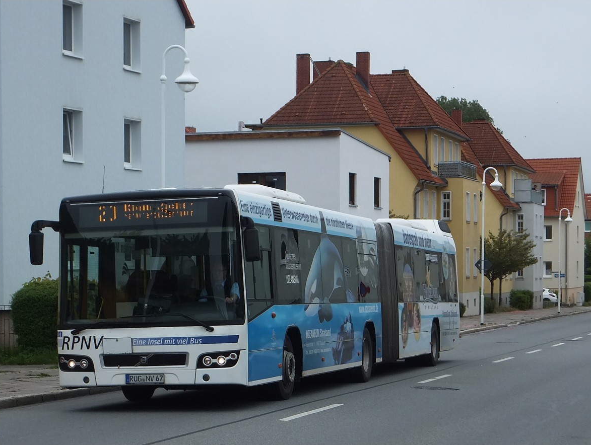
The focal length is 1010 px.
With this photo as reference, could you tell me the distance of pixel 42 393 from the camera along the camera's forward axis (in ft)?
47.8

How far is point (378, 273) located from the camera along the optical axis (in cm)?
1923

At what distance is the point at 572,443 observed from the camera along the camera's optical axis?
10028 mm

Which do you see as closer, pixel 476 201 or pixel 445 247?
pixel 445 247

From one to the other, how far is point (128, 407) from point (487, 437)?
5313 mm

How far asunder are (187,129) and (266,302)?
192 feet

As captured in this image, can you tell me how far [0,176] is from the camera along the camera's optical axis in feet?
80.5

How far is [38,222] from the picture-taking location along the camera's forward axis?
12846 millimetres

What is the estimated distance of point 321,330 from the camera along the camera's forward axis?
15679mm

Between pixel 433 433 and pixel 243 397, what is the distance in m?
4.73

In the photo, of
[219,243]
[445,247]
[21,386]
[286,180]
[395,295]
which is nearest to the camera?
[219,243]

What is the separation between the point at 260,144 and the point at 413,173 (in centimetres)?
1550

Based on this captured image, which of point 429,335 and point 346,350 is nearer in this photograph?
point 346,350

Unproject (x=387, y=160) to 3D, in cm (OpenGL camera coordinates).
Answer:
(430, 292, -4731)

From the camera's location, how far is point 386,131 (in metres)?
56.0

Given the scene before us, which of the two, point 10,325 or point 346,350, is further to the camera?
point 10,325

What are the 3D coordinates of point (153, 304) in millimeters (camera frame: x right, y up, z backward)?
(-1785, -1039, -12735)

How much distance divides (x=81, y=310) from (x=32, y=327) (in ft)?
27.9

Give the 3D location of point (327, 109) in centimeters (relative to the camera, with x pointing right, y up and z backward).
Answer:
(180, 629, -5641)

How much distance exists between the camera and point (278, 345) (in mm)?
13843

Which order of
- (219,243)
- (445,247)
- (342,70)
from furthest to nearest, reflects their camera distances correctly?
(342,70) → (445,247) → (219,243)

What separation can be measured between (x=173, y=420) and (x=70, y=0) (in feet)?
61.2

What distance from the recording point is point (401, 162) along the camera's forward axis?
5565 centimetres
